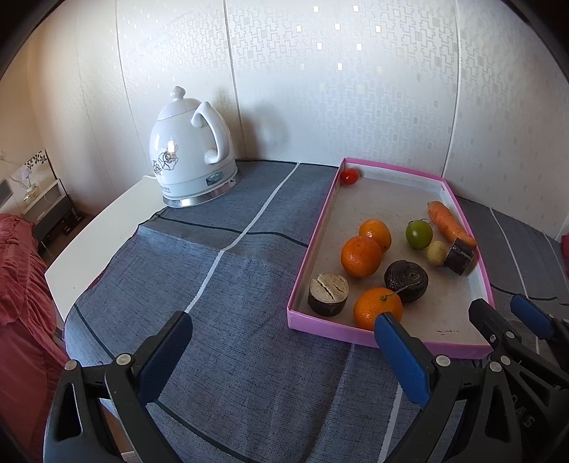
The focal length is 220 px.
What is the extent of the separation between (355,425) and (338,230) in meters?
0.203

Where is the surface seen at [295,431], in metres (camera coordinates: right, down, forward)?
(0.009, 0.125, 0.110)

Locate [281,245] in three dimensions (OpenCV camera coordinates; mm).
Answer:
(-2, -3, 233)

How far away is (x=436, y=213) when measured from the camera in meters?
0.234

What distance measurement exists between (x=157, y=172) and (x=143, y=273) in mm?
173

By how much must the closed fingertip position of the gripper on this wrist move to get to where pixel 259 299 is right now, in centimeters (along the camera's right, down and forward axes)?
(-2.0, 1.0, 5.9)

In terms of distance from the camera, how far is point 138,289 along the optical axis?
21.1 cm

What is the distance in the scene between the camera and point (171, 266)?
0.766ft

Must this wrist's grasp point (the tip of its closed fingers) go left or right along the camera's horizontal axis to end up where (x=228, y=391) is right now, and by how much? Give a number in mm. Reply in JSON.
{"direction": "left", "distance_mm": 40}

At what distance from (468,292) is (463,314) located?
0.104ft

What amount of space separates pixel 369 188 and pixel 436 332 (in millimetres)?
241

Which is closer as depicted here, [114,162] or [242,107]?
[242,107]

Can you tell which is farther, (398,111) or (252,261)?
(398,111)

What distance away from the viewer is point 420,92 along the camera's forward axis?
22.0 centimetres

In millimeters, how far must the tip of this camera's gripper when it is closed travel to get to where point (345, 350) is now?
70

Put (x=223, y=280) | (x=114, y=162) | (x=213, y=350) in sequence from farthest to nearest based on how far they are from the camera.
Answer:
1. (x=114, y=162)
2. (x=223, y=280)
3. (x=213, y=350)

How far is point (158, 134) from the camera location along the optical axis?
26.5 centimetres

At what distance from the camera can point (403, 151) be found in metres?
0.302

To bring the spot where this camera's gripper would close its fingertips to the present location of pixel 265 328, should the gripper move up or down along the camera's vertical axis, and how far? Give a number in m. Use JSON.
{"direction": "down", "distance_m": 0.031}

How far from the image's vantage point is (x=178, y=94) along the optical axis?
0.846 ft

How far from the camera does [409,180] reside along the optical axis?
31.6 cm

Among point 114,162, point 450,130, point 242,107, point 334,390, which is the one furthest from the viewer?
point 114,162

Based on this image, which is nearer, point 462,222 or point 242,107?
point 462,222

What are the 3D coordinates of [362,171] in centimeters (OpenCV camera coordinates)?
(13.6, -13.1, 34.2)

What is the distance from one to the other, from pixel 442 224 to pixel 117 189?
3.626 feet

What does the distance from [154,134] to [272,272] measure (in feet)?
0.950

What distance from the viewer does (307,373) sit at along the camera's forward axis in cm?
14.2
